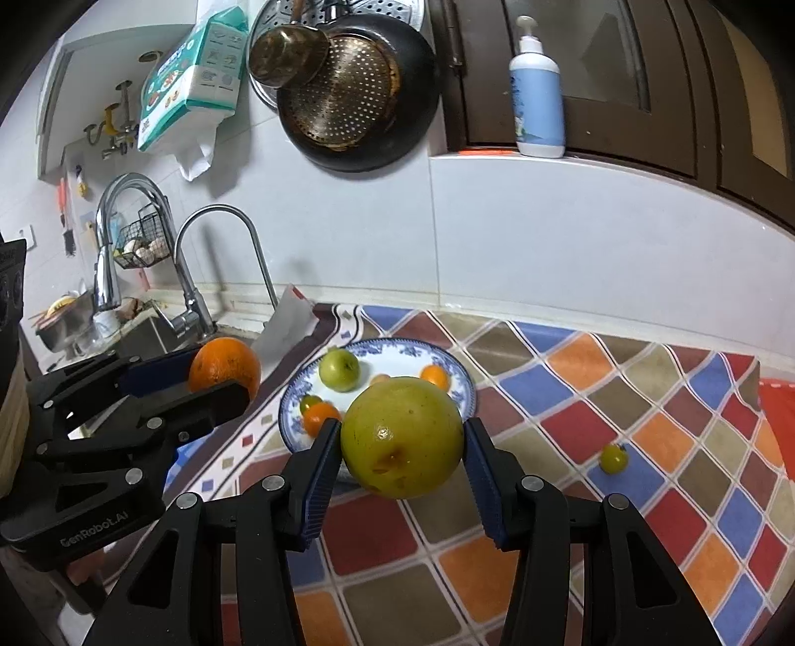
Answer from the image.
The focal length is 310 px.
In reality, the large yellow-green fruit @ (x=401, y=434) is 44 mm wide.
Weighing the green apple @ (x=338, y=364) against the blue-and-white plate @ (x=396, y=357) for camera distance, the nearer is the green apple.
The green apple @ (x=338, y=364) is roughly 47 mm across.
